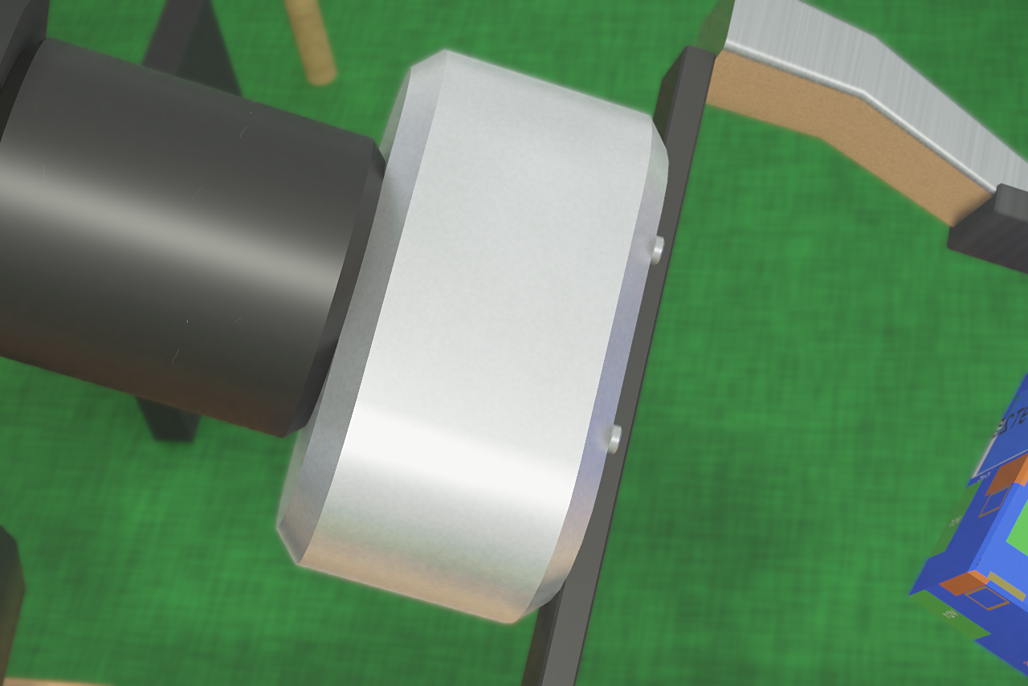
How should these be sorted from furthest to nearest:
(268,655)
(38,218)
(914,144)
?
1. (268,655)
2. (914,144)
3. (38,218)

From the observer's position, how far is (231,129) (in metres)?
0.330

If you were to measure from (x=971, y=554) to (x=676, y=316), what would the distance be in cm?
133.0

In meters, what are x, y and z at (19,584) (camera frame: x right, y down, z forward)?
(-0.117, 0.057, 0.488)

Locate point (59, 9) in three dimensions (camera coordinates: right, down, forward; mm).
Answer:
(-452, -331, 2050)

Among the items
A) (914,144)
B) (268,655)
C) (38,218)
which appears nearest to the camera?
(38,218)

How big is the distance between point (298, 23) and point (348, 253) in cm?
157.5

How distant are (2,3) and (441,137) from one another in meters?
0.072

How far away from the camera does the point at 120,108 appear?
325 millimetres

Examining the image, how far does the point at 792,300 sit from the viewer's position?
1674mm

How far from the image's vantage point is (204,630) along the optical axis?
5.081ft

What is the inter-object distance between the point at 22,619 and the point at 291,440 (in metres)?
0.250

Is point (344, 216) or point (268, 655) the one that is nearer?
point (344, 216)

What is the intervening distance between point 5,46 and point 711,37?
132 millimetres

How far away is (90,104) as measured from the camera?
0.324 metres

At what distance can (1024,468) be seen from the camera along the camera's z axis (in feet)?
1.169

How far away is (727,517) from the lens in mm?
1547

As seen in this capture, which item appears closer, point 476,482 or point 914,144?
point 476,482

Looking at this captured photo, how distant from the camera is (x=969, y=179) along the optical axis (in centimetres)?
37.5

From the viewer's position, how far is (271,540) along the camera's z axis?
1594 mm

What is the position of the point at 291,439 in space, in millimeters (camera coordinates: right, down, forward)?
(-179, 78, 1655)

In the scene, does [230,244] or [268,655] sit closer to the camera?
[230,244]

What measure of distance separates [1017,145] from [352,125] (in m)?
0.589
